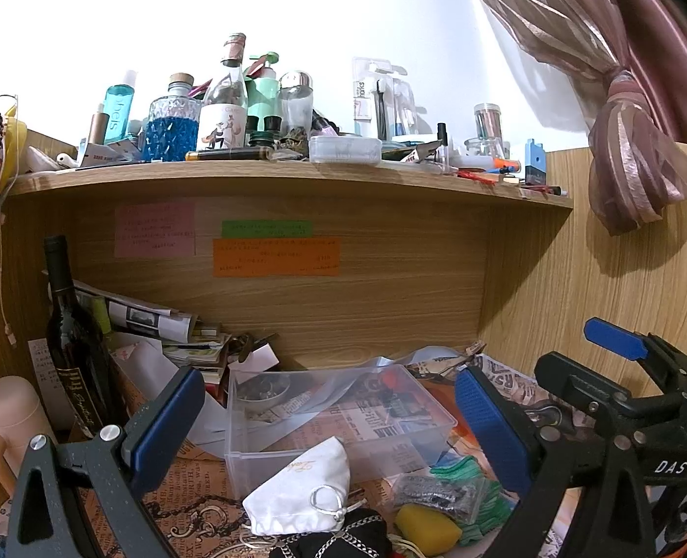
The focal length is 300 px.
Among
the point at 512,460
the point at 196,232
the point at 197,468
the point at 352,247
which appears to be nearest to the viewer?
the point at 512,460

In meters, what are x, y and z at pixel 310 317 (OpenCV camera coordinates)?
(-0.057, 0.065, 0.509)

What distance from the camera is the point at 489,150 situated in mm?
418

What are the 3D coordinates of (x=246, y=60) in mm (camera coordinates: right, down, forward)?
(-157, -368, 388)

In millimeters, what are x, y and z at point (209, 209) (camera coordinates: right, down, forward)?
(-208, -110, 428)

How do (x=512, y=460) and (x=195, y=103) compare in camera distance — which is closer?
(x=512, y=460)

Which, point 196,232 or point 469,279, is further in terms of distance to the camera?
point 469,279

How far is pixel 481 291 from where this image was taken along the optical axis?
1.964 feet

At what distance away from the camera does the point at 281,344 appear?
503mm

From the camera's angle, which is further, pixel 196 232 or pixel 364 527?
pixel 196 232

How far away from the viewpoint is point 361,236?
1.661 feet

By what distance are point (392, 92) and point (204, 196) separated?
346 millimetres

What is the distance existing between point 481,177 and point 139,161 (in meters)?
0.37

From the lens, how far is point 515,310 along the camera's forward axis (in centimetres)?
50.4

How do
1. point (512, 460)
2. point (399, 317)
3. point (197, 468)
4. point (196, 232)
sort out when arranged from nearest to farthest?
point (512, 460) < point (197, 468) < point (196, 232) < point (399, 317)

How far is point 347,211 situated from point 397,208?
0.09m

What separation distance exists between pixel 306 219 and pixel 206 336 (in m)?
0.24

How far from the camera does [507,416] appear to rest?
0.243 feet

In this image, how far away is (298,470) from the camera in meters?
0.23

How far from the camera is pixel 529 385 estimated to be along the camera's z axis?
45.1 centimetres

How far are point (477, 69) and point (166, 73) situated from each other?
646mm

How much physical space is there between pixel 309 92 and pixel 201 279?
0.33 meters

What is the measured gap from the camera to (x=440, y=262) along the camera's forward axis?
21.97 inches
